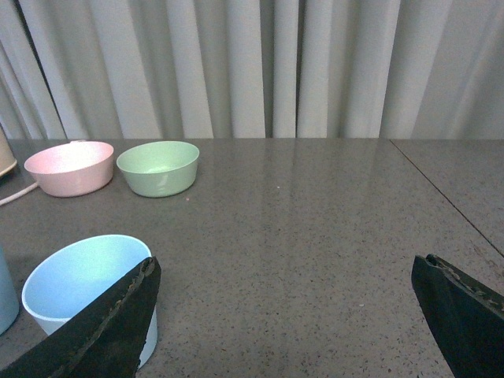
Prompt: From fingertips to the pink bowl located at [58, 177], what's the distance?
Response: 41.9cm

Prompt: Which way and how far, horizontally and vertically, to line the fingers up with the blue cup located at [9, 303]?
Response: 21.4cm to the left and 14.4cm down

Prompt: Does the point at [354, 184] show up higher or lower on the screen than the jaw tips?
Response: higher

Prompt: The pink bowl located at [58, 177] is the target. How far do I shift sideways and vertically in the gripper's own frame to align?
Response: 27.0cm to the left and 12.3cm down

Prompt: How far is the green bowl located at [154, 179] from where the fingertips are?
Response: 34.6cm

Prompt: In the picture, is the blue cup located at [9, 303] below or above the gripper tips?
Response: below

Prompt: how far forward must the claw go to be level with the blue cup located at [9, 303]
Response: 10.5cm

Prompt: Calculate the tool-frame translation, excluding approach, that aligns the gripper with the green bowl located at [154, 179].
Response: 13.8cm to the left and 12.3cm down

